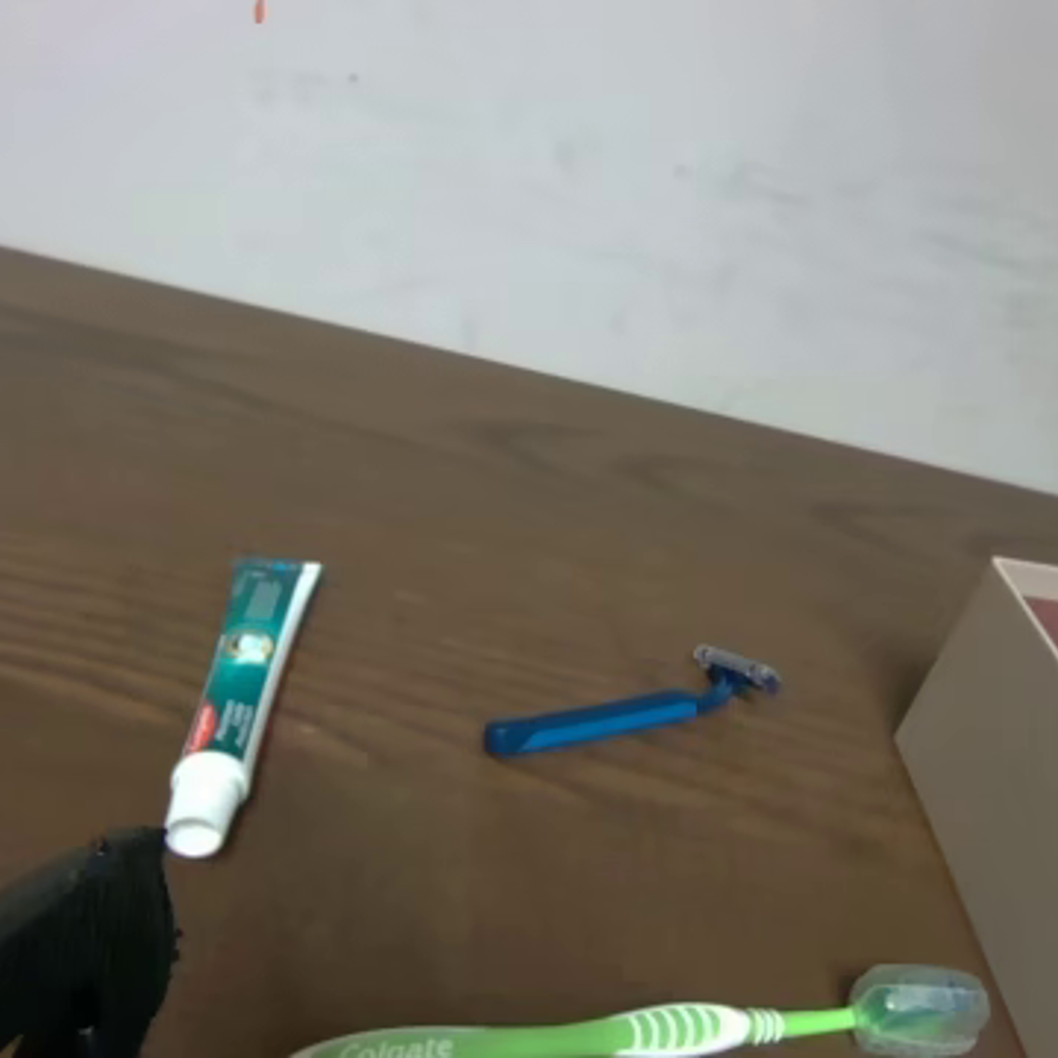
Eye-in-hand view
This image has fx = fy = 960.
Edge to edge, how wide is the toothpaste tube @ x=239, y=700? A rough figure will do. 22 millimetres.
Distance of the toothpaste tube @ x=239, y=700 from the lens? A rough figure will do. 295 millimetres.
